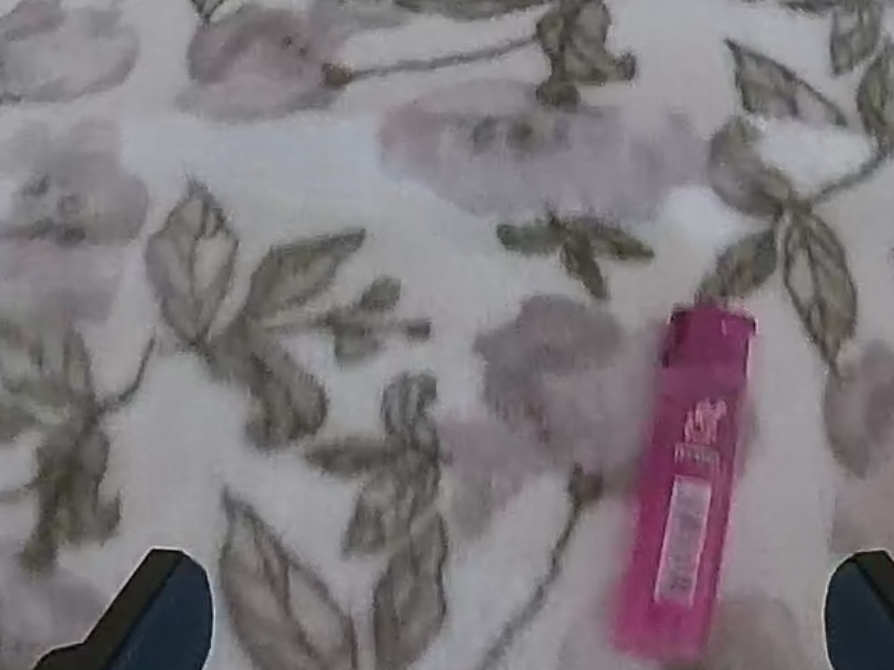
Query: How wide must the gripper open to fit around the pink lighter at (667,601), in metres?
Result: 0.021 metres
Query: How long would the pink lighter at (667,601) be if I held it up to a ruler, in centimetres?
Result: 8.1 centimetres
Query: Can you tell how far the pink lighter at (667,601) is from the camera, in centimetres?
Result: 17.3 centimetres
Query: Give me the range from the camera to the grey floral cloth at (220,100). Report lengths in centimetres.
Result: 23.0 centimetres
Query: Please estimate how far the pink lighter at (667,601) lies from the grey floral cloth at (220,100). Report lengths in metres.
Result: 0.180 metres
